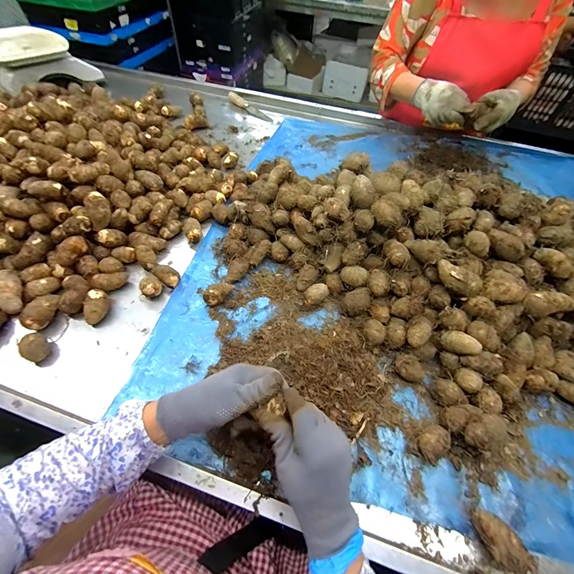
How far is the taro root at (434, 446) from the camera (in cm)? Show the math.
Edge pixels: (446, 430), (421, 455)
Actual size ~ 4.9 cm
Size in pixels = sqrt((446 - 421)**2 + (455 - 430)**2) = 35 px
Focal length ~ 280 px
Depth = focal length * actual size / size in pixels = 280 * 4.9 / 35 = 39.2 cm
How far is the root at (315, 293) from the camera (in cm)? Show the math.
Edge pixels: (304, 293), (329, 293)
Actual size ~ 4.8 cm
Size in pixels = 329 - 304 = 25 px
Depth = focal length * actual size / size in pixels = 280 * 4.8 / 25 = 53.8 cm
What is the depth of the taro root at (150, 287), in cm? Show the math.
Edge pixels: (141, 278), (158, 295)
Actual size ~ 4.5 cm
Size in pixels = sqrt((158 - 141)**2 + (295 - 278)**2) = 24 px
Depth = focal length * actual size / size in pixels = 280 * 4.5 / 24 = 52.5 cm
